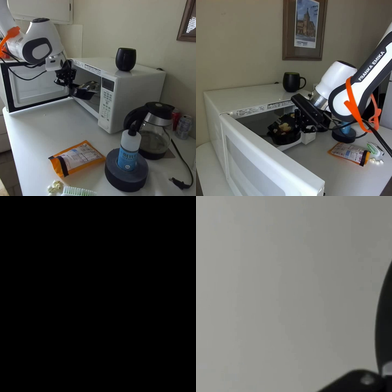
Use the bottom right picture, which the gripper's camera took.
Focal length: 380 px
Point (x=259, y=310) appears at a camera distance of 34.0 centimeters.
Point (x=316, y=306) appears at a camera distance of 35.9 centimeters.
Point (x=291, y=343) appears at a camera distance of 35.5 centimeters.
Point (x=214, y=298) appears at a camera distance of 32.6 centimeters.
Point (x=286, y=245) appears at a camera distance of 34.0 centimeters.
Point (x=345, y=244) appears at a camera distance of 36.0 centimeters.
